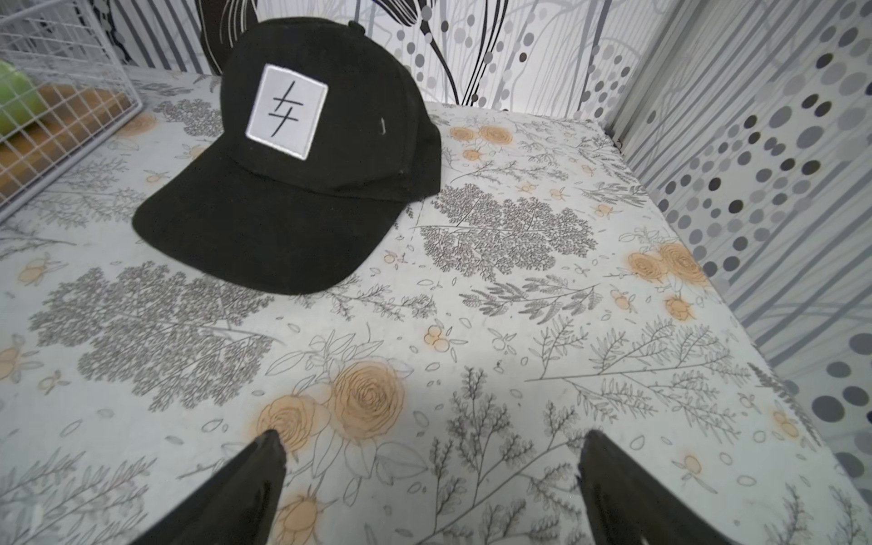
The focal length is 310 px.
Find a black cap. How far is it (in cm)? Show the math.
Position in the image: (283, 207)
Endpoints: (238, 283), (379, 46)
Size in pixels = √((379 − 238)² + (283 − 46)²) = 276 px
Real size ≈ 19.2 cm
Distance = focal length × real size / size in pixels = 310 × 19.2 / 276 = 21.6 cm
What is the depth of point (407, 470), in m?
0.150
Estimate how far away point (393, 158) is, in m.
0.226
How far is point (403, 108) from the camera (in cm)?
22.4
